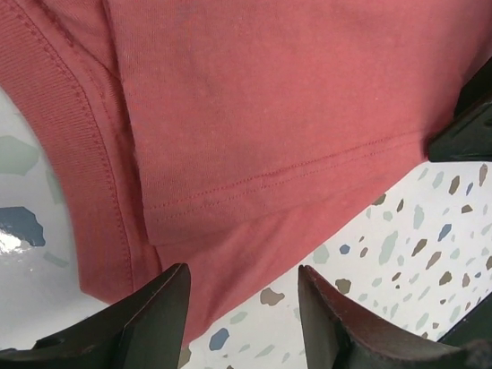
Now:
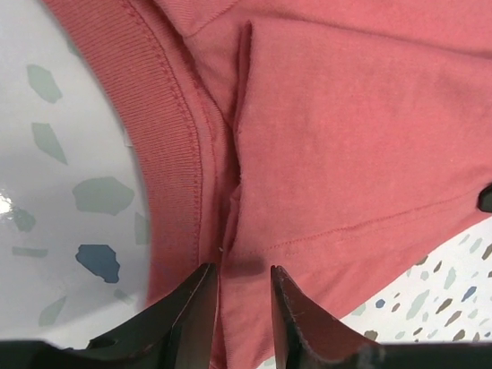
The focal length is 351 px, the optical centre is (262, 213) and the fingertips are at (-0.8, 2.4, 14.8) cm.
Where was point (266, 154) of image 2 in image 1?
[156, 101]
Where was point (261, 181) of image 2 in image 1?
[154, 128]
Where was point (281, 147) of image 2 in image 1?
[172, 93]
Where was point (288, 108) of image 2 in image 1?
[169, 53]
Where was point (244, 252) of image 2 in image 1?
[156, 204]
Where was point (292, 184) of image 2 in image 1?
[192, 130]
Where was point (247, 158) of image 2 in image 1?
[135, 106]
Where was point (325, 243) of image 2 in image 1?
[247, 191]
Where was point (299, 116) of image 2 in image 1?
[184, 60]
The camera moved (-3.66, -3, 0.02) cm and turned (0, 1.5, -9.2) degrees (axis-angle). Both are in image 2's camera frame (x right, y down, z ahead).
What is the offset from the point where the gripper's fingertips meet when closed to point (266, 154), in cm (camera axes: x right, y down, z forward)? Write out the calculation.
In image 1: (156, 101)
Lens distortion: small
Without the rotation = (156, 101) rotated by (0, -1.5, 9.2) degrees = (165, 84)
Parallax in x = 165 - 266 = -101 px
Pixels from centre = 165 - 262 = -97 px
Depth = (focal length * move right - pixels from centre * move ahead) / parallax = (351 * (-3.66) - (-97) * 0.02) / (-101) = (-1284.66 - (-1.94)) / (-101) = -1282.72 / (-101) = 12.7 cm
Right of the camera = (x - centre x) * depth / focal length = (266 - 262) * 12.7 / 351 = 0.1 cm
Down from the camera = (y - centre y) * depth / focal length = (154 - 213) * 12.7 / 351 = -2.1 cm
From the fingertips = (right, down, depth) - fingertips = (0.1, -2.1, 12.7) - (-0.8, 2.4, 14.8) = (0.9, -4.5, -2.1) cm
Between the fingers? no
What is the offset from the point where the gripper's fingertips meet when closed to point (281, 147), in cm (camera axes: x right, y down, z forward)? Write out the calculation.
In image 1: (172, 93)
Lens distortion: small
Without the rotation = (172, 93) rotated by (0, -1.5, 9.2) degrees = (183, 79)
Parallax in x = 183 - 281 = -98 px
Pixels from centre = 183 - 262 = -79 px
Depth = (focal length * move right - pixels from centre * move ahead) / parallax = (351 * (-3.66) - (-79) * 0.02) / (-98) = (-1284.66 - (-1.58)) / (-98) = -1283.08 / (-98) = 13.1 cm
Right of the camera = (x - centre x) * depth / focal length = (281 - 262) * 13.1 / 351 = 0.7 cm
Down from the camera = (y - centre y) * depth / focal length = (147 - 213) * 13.1 / 351 = -2.5 cm
From the fingertips = (right, down, depth) - fingertips = (0.7, -2.5, 13.1) - (-0.8, 2.4, 14.8) = (1.5, -4.9, -1.7) cm
Between the fingers? no
